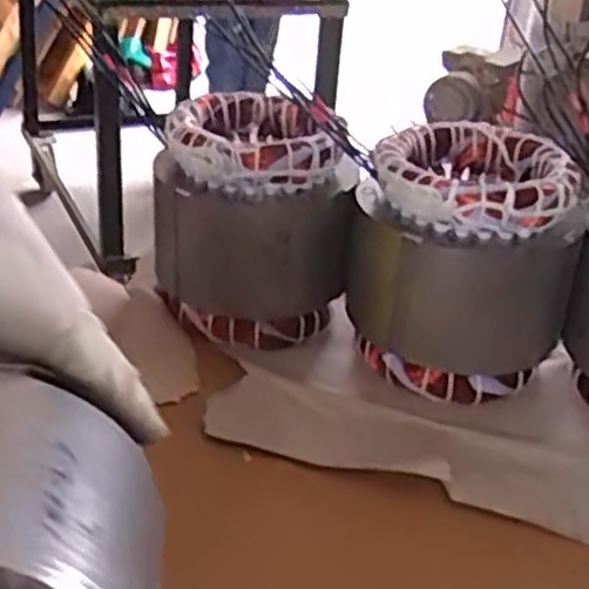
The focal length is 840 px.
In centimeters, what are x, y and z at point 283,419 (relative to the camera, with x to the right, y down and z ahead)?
(-0.8, 7.9, 54.5)

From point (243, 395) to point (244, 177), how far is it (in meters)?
0.14

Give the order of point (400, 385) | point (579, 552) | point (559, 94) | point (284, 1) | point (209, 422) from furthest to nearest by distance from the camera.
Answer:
1. point (559, 94)
2. point (284, 1)
3. point (400, 385)
4. point (209, 422)
5. point (579, 552)

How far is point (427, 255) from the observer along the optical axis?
542mm

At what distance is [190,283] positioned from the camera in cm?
60.7

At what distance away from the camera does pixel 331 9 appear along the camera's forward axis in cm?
197.0

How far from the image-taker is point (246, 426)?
535 millimetres

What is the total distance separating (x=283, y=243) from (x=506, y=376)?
0.590ft

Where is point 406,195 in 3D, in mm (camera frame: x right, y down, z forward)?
(71, -64, 534)

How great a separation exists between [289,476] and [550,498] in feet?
0.51

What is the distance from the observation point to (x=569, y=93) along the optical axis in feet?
8.62

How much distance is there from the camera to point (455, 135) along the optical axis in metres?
0.62

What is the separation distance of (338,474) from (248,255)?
0.16 metres

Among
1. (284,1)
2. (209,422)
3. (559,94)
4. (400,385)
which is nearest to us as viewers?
(209,422)

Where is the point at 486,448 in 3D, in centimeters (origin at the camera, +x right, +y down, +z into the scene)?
(12.1, 9.7, 55.2)

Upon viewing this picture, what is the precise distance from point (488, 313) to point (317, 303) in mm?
134

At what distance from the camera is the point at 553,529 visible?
49.6 centimetres

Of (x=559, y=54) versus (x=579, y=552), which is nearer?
(x=579, y=552)

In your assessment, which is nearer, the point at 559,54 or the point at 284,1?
the point at 284,1

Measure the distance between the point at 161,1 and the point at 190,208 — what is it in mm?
1313

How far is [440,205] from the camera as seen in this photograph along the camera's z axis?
51.3cm

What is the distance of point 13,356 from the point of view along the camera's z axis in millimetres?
331

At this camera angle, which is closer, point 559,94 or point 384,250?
point 384,250
